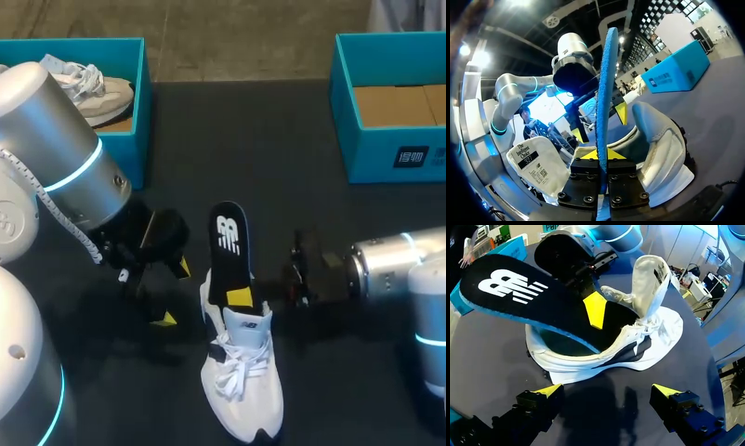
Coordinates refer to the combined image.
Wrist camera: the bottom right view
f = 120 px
straight-line distance point (581, 300) to point (673, 260) (centimetres):
267.4
point (625, 440) depth (centimetres):
14.3
dist point (625, 440) to point (545, 320) (centimetres):
21.4
point (557, 403) camera range (centimetres):
8.5
which nearer point (581, 300) vs point (680, 280):
point (581, 300)
